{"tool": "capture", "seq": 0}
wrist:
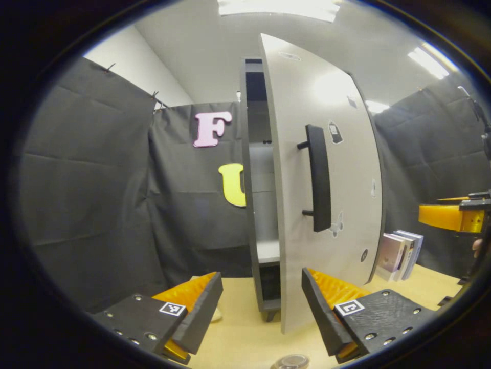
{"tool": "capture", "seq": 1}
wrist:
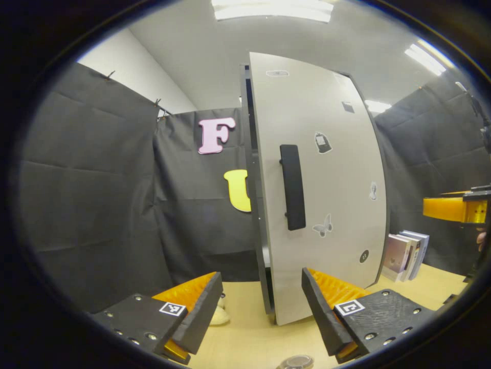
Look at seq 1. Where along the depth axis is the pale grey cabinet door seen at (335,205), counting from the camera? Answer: 32.8 centimeters
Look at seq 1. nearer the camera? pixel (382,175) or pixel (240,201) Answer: Pixel (382,175)
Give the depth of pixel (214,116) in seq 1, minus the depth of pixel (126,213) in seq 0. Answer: 35.0 centimeters
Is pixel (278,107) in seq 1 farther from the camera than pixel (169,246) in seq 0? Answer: No
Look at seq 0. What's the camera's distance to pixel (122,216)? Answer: 77.2 centimeters
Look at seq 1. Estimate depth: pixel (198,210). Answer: 98.4 centimeters
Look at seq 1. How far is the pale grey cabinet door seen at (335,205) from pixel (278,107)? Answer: 29.5 centimeters
